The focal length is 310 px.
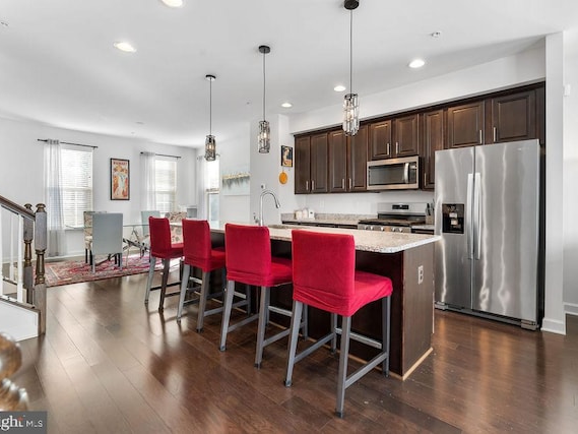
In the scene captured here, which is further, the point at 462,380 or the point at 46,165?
the point at 46,165

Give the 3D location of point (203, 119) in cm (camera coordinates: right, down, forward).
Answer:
(-155, -179, 582)

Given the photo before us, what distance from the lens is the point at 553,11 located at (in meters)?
2.41

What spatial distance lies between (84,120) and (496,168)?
21.7 feet

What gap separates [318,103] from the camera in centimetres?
481

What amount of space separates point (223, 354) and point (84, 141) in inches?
258

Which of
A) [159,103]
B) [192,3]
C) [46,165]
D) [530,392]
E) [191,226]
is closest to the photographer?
[530,392]

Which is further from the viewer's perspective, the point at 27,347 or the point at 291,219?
the point at 291,219

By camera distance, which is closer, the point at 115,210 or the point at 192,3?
the point at 192,3

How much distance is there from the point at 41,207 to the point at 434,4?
144 inches

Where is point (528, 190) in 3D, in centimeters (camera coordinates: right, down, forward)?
(223, -25, 282)

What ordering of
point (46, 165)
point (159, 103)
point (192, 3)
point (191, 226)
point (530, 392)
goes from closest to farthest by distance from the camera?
point (530, 392) → point (192, 3) → point (191, 226) → point (159, 103) → point (46, 165)

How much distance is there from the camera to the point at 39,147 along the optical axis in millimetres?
6413

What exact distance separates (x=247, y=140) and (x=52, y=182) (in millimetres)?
4017

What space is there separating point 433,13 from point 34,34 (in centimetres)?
352

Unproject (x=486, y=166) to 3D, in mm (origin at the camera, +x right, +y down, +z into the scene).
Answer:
(1982, -510, 3067)

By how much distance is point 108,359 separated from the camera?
2351mm

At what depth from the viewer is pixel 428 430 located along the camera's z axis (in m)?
1.56

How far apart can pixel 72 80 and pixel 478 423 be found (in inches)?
207

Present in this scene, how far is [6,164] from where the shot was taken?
6083mm

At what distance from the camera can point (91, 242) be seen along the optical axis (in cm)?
519

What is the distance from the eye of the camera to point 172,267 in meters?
5.64

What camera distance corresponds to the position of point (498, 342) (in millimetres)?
2564
